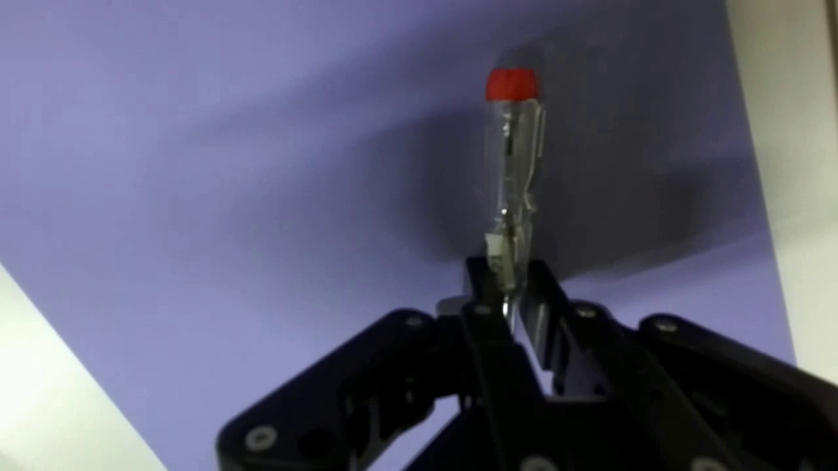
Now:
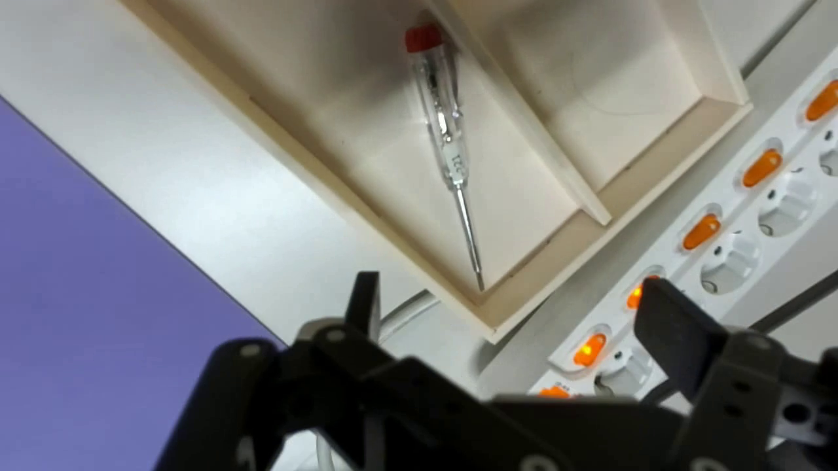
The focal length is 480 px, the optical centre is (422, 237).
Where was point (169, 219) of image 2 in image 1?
[789, 200]
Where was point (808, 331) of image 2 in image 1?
out of view
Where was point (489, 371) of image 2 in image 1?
out of view
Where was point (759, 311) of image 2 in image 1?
out of view
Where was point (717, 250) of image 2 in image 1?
out of view
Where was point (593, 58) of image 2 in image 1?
out of view
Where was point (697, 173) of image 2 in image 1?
out of view
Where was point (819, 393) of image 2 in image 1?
on the gripper
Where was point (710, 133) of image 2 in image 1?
out of view
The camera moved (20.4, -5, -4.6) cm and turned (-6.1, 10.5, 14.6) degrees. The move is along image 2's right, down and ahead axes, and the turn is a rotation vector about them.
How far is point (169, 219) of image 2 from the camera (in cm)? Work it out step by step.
In image 1: (789, 200)
Lens distortion: small
With the camera's turn undone = (789, 200) rotated by (6.1, -10.5, -14.6) degrees = (648, 82)
Disparity in x = 648 - 169 = 479 px
Pixels from centre = 648 - 422 = 226 px
Depth = (focal length * move right - pixels from centre * move ahead) / disparity = (480 * 20.4 - 226 * (-4.6)) / 479 = (9792 - (-1039.6)) / 479 = 10831.6 / 479 = 22.6 cm
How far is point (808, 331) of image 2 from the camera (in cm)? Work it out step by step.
In image 1: out of view, so can't triangulate
Depth ~ 37.5 cm
